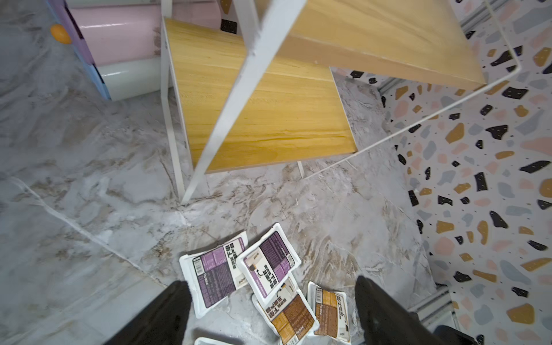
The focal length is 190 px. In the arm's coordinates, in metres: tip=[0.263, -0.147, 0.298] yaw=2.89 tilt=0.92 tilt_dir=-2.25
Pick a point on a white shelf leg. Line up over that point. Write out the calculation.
White shelf leg: at (282, 12)
Where the gripper would land: (194, 264)
Offset right in the picture ≈ -0.025 m, ignoring height (the point only appears right of the landing spot because of the viewpoint)
Offset up in the picture ≈ 0.092 m
Picture right, in the arm's axes = (cos(yaw), sin(yaw)) = (cos(2.89), sin(2.89)) = (-0.969, 0.249)
Picture up, in the arm's axes = (-sin(yaw), cos(yaw)) = (-0.249, -0.969)
Move = offset right × picture right + offset up × picture up = -0.025 × (-0.969, 0.249) + 0.092 × (-0.249, -0.969) = (0.001, -0.095) m
Goal = tip + move = (0.263, -0.147) + (0.001, -0.095) = (0.264, -0.242) m
Length of the move = √(0.001² + (-0.095)²) = 0.095 m
Already lined up (within 0.02 m)? 0.095 ≥ 0.02, so no
